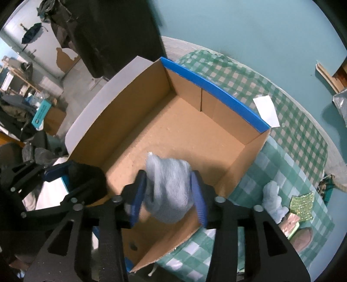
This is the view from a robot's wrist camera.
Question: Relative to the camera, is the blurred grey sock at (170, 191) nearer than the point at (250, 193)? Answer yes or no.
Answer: yes

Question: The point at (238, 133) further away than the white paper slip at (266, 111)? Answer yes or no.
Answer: no

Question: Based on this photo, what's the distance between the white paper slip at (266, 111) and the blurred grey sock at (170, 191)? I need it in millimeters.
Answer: 708 mm

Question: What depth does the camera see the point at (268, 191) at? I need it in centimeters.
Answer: 19.3 cm

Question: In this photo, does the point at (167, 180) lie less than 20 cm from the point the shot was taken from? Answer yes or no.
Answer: yes

